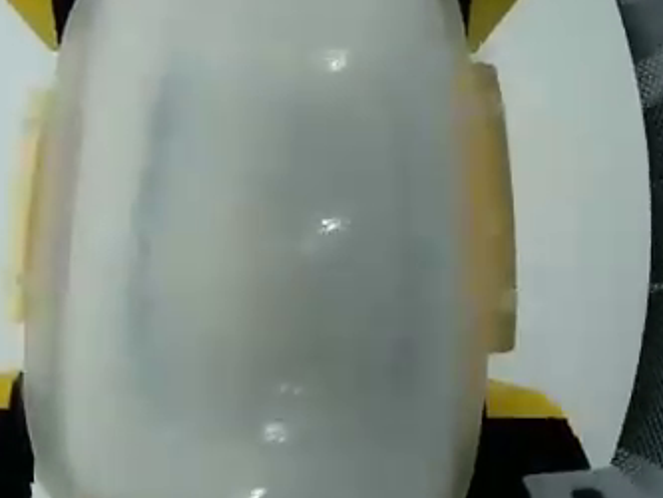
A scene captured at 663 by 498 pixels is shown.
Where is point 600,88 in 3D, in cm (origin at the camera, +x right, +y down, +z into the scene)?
(13.5, -6.9, 16.4)

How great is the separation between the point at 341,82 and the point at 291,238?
0.045 meters

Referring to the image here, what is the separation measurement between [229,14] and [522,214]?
0.435ft

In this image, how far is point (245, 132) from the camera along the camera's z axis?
10.9 centimetres

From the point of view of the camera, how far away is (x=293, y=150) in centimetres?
10.8

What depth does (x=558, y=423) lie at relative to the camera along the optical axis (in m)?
0.086

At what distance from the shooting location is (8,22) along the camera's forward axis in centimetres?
17.0

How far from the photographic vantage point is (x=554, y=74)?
6.50 inches

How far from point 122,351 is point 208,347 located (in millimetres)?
24

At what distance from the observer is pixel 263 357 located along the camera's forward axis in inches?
4.02

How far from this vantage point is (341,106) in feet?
0.357

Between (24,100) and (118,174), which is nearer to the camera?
(118,174)

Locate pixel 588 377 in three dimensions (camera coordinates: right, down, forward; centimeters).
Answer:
(11.5, 5.9, 15.5)

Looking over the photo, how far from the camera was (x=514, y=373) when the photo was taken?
0.511 ft

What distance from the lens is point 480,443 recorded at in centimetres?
8.7

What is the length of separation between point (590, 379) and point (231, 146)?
0.174 metres

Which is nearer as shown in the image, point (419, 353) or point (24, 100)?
point (419, 353)

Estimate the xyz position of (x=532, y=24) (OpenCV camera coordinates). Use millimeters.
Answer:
(103, -101, 167)

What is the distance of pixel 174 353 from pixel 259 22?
3.86 inches

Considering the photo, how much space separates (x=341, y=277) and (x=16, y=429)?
8.4 cm

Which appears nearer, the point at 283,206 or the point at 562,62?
the point at 283,206
